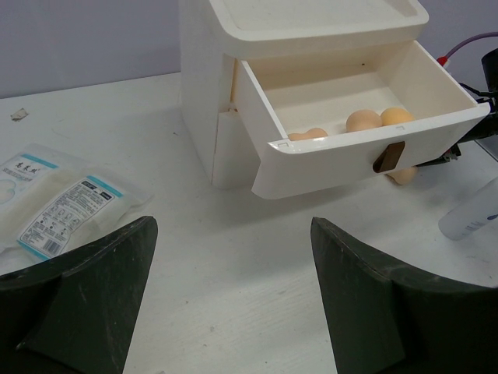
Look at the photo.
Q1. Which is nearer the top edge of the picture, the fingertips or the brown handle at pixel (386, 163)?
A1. the brown handle at pixel (386, 163)

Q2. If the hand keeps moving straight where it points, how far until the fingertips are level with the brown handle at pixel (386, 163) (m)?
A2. 0.137

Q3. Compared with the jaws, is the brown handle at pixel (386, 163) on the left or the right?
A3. right

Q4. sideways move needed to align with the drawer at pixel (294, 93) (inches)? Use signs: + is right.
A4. 2.7

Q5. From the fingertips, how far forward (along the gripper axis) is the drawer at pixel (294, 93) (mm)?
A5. 261

